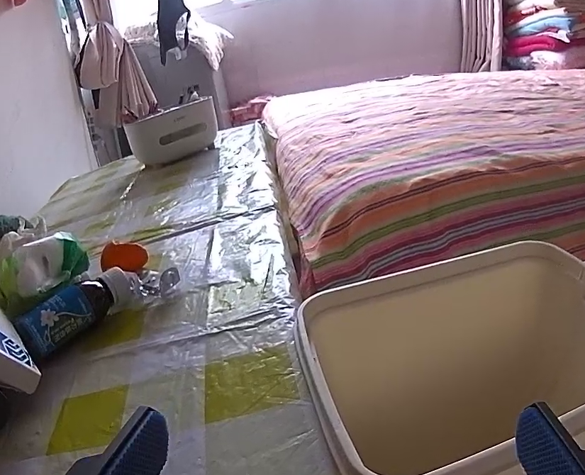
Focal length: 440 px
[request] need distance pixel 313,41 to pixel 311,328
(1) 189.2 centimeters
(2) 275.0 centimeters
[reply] 2
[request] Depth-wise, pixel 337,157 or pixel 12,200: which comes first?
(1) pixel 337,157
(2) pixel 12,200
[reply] 1
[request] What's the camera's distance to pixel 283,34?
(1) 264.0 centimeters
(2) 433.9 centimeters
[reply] 1
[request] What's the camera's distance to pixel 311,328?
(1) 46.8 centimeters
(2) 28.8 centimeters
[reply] 2
